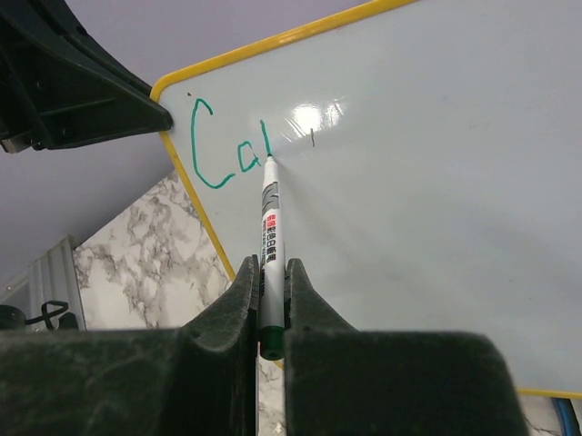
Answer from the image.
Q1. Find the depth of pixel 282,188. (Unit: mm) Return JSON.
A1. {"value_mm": 229}

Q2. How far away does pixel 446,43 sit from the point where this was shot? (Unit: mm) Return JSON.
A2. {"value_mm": 161}

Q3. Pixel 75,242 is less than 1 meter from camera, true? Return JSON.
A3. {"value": true}

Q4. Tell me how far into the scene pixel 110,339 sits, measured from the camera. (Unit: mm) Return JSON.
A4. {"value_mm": 36}

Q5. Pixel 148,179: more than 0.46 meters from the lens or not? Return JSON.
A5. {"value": true}

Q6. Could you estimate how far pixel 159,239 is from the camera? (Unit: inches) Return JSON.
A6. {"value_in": 22.0}

